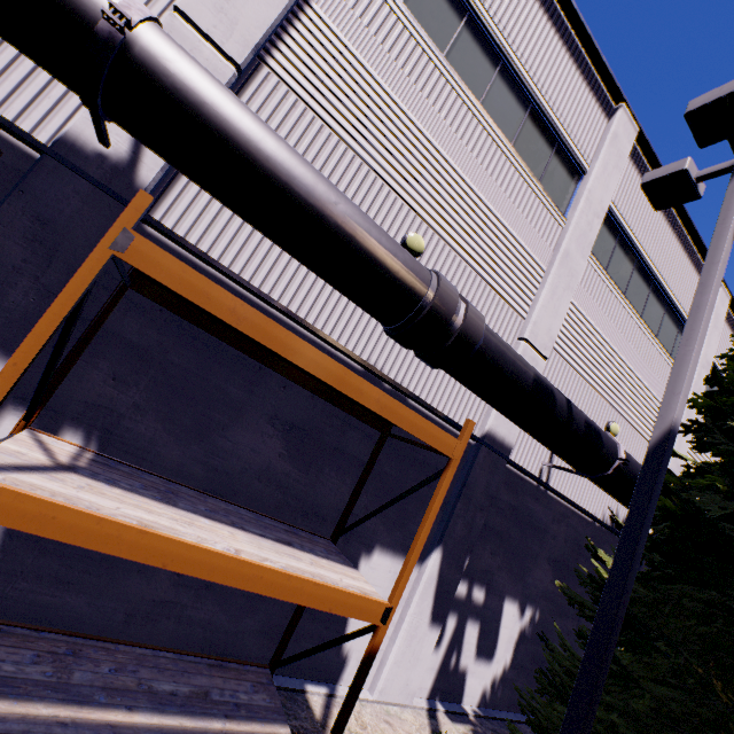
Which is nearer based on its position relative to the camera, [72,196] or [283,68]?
[72,196]

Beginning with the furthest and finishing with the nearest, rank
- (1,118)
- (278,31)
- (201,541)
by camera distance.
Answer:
(278,31)
(1,118)
(201,541)

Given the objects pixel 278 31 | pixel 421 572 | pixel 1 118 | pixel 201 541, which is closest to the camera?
pixel 201 541

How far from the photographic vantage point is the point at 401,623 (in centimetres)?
685

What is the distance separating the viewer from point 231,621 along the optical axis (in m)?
5.47

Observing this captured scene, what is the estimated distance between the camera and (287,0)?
17.7ft

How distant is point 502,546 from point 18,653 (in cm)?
817

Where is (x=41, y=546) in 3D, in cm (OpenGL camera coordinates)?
(-388, -214, -438)

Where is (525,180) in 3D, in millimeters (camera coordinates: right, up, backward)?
(3605, 4229, -8328)

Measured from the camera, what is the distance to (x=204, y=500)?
486 centimetres

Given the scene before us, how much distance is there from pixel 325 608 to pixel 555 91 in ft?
37.7

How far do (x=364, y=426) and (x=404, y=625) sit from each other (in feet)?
12.6

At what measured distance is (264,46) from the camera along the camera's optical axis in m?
5.45

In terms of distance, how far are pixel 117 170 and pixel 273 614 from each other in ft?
21.7

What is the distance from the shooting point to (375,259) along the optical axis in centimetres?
467

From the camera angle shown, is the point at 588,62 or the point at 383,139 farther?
the point at 588,62

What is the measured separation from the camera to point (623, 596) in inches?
152

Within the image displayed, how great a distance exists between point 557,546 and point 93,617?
9645mm

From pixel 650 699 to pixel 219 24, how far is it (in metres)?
10.7

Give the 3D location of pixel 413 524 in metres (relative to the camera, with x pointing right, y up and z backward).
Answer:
(0.90, -3.04, -7.07)

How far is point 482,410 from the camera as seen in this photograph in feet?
25.8

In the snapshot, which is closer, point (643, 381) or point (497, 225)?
point (497, 225)

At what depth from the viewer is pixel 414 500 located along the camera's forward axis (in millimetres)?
7070
